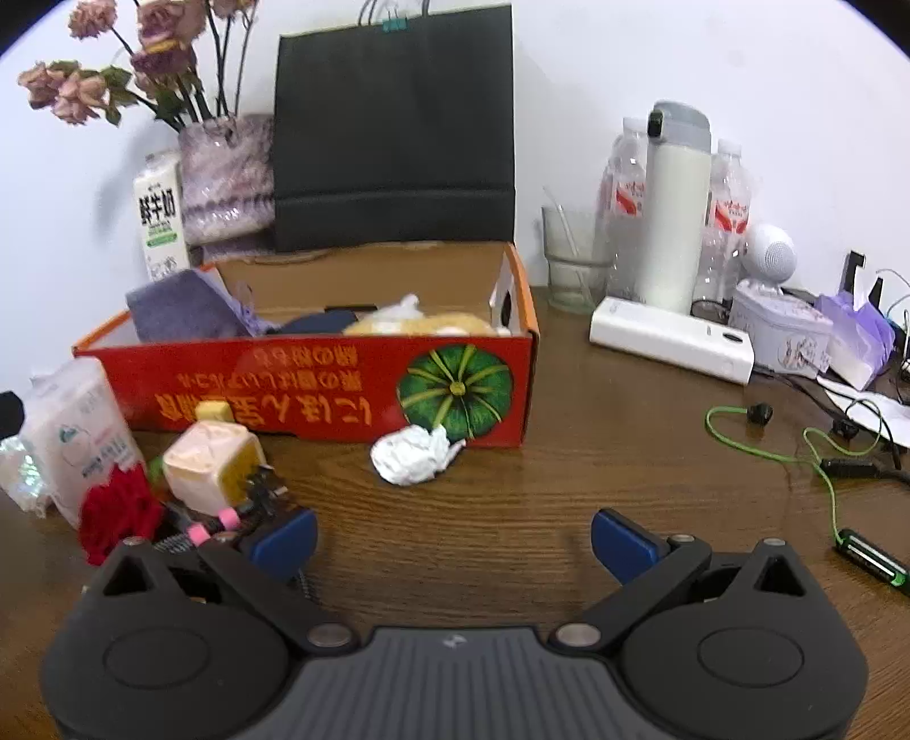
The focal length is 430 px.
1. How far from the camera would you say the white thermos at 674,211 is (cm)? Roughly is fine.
Roughly 32 cm.
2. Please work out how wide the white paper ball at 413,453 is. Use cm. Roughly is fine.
Roughly 4 cm.
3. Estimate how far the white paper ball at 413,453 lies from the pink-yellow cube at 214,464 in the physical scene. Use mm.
Roughly 101 mm.
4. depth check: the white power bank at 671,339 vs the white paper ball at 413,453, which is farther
The white power bank.
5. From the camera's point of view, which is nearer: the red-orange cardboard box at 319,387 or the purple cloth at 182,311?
The red-orange cardboard box.
